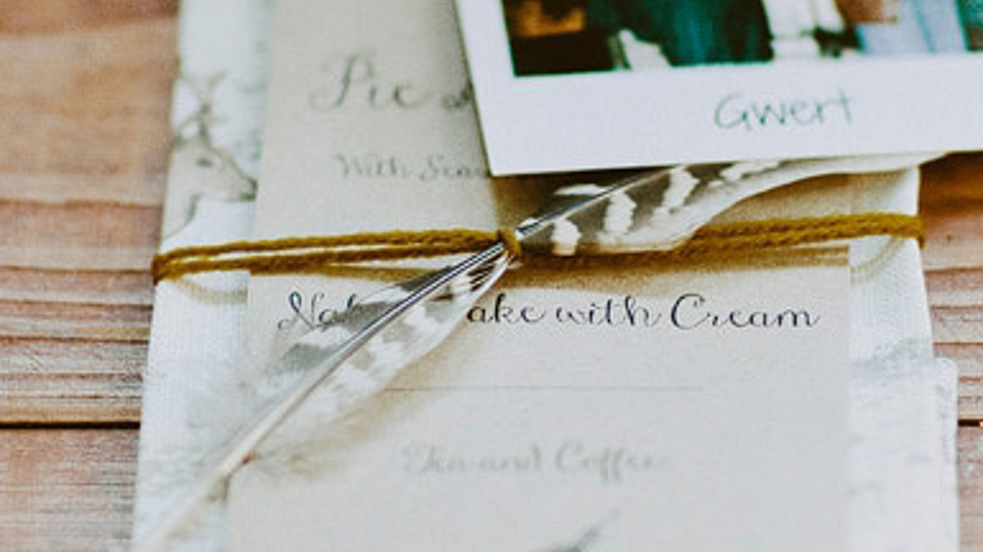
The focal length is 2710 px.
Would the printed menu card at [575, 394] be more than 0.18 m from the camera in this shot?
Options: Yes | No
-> Yes
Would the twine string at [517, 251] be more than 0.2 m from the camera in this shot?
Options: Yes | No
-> Yes
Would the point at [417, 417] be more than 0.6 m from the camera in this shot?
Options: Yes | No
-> No
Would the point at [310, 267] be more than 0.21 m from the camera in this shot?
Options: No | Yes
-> Yes
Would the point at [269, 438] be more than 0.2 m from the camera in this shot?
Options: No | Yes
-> Yes
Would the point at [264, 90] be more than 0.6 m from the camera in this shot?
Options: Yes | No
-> No
